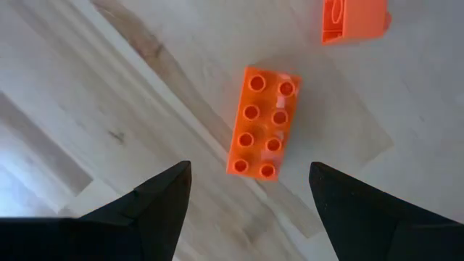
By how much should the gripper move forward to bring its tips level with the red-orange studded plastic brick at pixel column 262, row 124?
2.9 cm.
